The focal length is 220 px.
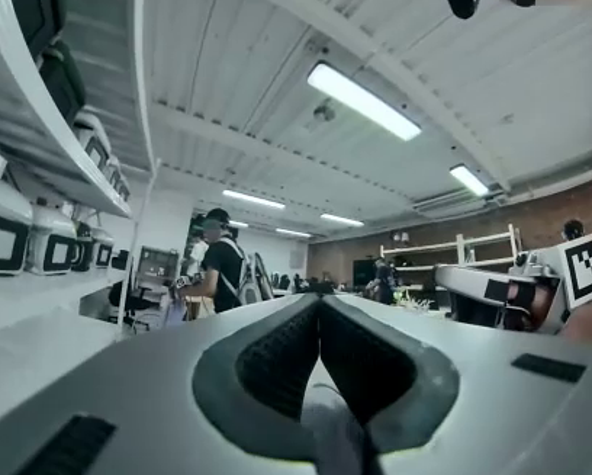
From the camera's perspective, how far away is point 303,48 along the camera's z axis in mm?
1345

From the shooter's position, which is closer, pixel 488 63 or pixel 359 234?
pixel 488 63

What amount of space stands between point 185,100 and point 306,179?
7.753 ft

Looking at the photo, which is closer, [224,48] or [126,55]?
[126,55]

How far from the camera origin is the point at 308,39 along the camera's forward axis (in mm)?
1259

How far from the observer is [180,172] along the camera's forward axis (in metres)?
4.048

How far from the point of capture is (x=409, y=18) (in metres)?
0.921

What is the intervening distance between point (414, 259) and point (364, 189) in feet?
6.882

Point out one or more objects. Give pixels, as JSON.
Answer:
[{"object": "grey clothing", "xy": [338, 446]}]

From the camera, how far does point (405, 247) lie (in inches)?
188.12

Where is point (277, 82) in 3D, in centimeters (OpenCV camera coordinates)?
(-20.3, -147.2, 176.0)

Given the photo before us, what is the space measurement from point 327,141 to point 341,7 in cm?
176.0

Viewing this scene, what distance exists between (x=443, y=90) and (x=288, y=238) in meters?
4.967

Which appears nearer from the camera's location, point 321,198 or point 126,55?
point 126,55

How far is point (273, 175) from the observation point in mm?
3840

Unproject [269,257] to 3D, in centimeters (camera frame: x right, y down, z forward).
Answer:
(-69.7, 53.7, 579.5)

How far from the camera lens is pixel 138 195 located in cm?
458.6

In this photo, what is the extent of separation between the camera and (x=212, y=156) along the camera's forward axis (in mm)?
3412
